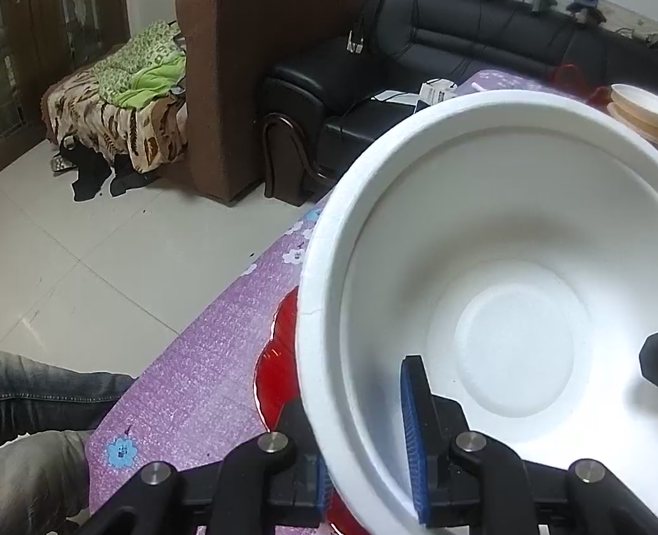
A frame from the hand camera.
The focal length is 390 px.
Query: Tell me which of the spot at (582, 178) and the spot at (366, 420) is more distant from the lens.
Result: the spot at (582, 178)
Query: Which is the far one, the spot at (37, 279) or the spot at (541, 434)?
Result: the spot at (37, 279)
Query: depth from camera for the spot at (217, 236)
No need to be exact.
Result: approx. 138 cm
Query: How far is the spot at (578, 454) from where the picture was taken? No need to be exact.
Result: approx. 11 cm
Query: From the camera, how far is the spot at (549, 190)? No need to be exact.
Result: approx. 12 cm
